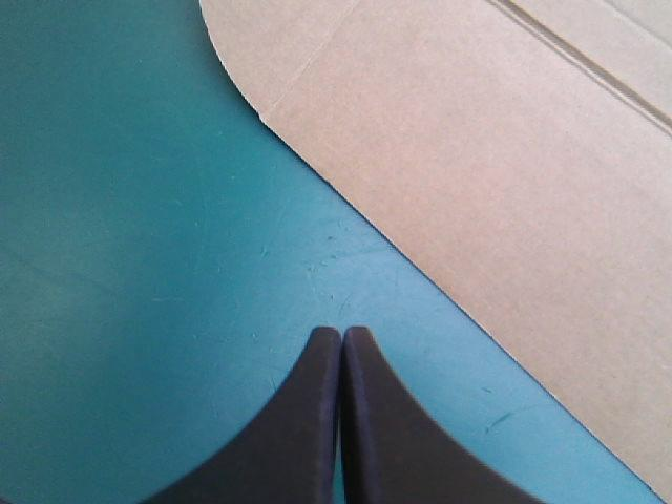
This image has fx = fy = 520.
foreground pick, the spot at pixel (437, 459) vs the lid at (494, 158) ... spot at pixel (437, 459)
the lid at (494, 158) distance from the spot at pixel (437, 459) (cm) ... 16.1
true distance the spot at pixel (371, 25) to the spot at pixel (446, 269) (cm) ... 11.6
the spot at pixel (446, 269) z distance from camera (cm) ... 20.3
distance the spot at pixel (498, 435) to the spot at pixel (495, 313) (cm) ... 4.3
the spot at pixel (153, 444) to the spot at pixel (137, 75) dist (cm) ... 15.9
